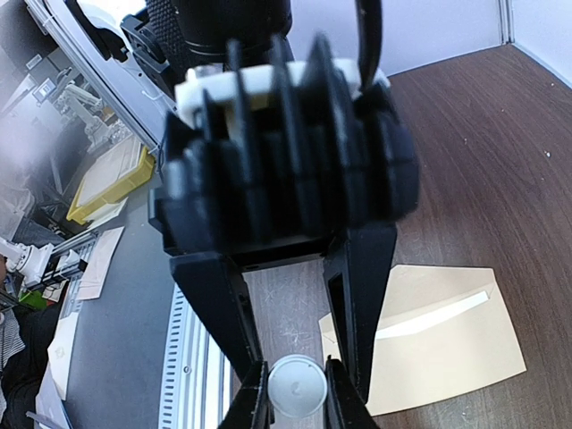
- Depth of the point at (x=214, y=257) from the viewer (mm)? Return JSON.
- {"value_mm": 103}
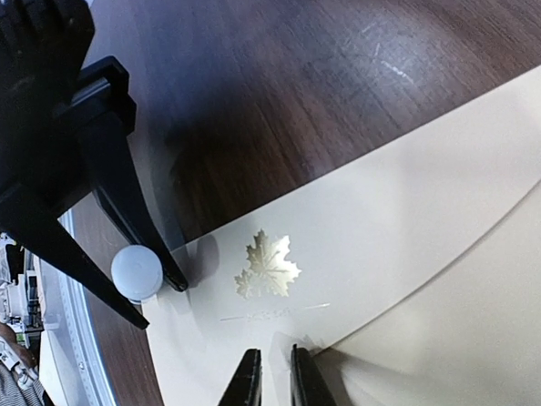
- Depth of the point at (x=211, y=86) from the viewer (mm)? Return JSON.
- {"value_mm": 134}
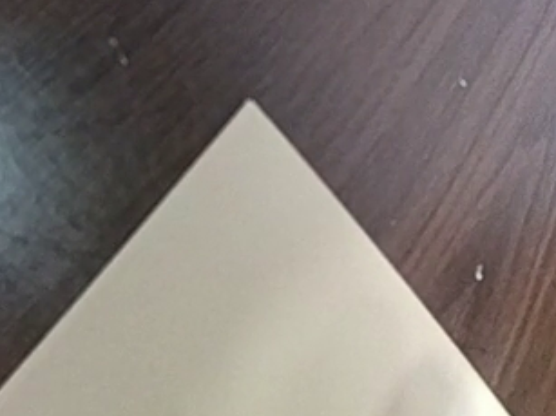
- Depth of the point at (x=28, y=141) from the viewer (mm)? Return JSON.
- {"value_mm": 89}
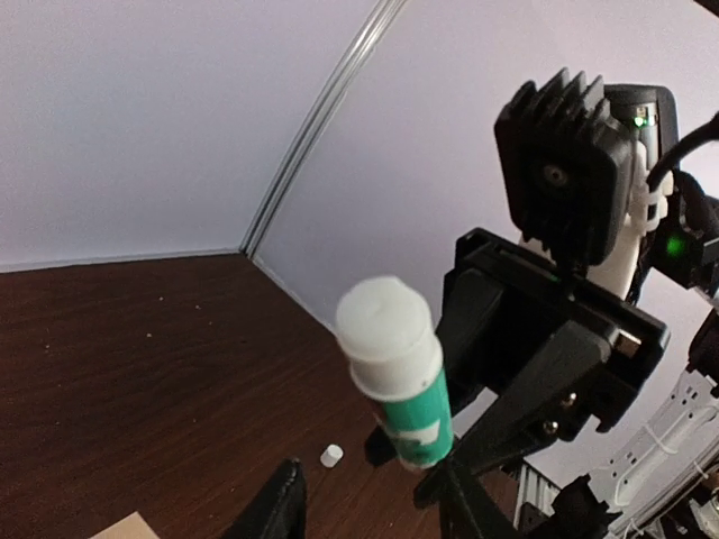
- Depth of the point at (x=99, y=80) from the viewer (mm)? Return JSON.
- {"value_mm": 343}
